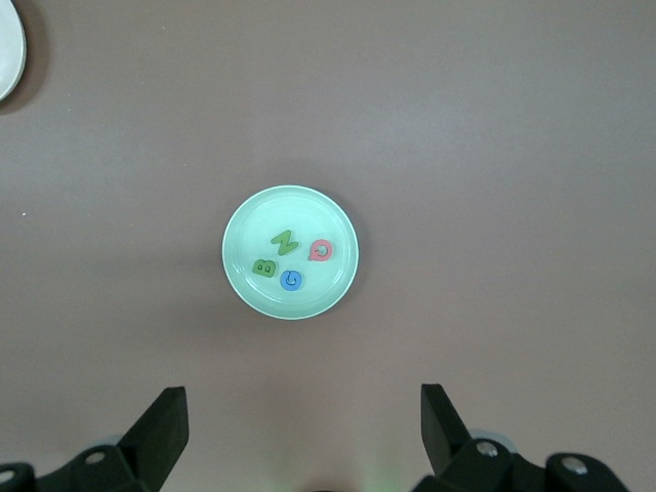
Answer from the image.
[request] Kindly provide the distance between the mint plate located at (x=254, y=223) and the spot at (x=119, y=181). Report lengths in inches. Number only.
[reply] 8.4
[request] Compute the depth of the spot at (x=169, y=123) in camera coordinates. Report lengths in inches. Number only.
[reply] 22.8
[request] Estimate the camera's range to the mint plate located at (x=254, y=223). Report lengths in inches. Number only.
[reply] 23.4
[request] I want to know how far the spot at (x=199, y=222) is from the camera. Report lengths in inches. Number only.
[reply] 23.6
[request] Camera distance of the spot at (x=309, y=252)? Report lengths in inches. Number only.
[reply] 23.5
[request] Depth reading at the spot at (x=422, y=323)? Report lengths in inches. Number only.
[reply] 24.1
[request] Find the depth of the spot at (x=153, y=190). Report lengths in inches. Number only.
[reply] 23.4
